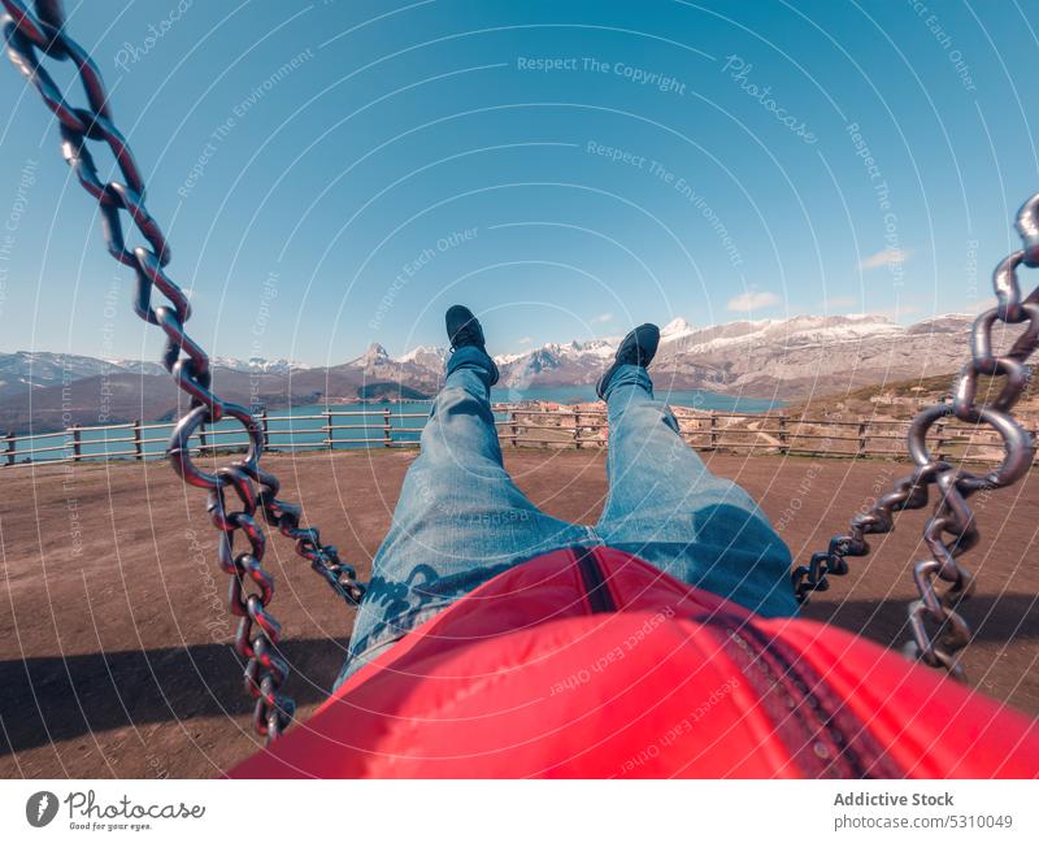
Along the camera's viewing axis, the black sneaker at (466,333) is 128.9 cm out.
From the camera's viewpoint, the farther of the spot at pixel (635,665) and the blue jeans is the blue jeans.
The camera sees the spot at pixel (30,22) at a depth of 34.1 cm.
